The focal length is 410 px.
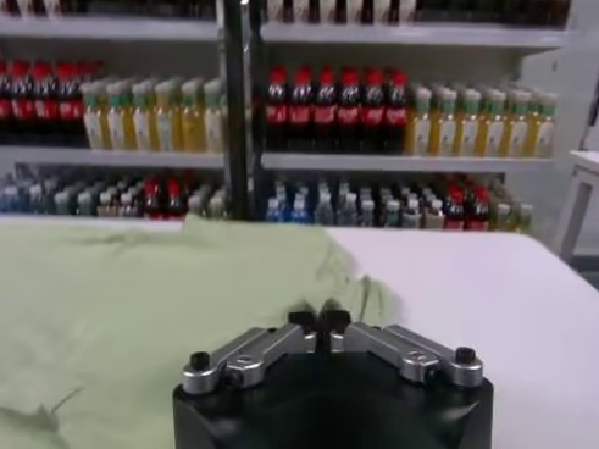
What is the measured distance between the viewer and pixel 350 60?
4.565 feet

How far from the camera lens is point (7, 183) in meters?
1.424

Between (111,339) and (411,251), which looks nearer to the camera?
(111,339)

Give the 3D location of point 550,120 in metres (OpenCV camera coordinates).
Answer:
(0.736, -0.305, 1.161)

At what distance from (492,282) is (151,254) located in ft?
1.218

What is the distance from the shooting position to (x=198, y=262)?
44.4 centimetres

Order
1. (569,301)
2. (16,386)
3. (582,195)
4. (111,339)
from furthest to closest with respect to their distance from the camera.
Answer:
(582,195) > (569,301) > (111,339) > (16,386)

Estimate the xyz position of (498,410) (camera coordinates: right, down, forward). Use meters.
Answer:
(0.132, 0.124, 0.262)

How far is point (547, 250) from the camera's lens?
481mm

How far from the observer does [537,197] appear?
1399 millimetres

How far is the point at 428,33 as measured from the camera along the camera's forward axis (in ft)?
3.619

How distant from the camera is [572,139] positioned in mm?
1134

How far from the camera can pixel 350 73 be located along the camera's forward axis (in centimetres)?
117.3

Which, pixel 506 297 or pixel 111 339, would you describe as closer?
pixel 111 339

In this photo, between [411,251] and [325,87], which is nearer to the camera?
[411,251]

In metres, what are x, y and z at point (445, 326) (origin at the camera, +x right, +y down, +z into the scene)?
(0.127, 0.088, 0.345)

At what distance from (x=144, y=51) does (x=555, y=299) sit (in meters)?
1.457

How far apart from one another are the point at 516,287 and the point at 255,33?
943mm

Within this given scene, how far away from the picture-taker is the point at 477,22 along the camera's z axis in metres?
1.138

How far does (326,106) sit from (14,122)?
3.100ft

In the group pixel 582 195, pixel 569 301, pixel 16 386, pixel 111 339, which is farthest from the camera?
pixel 582 195

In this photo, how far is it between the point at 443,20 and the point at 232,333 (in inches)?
45.14

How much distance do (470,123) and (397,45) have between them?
0.403 m
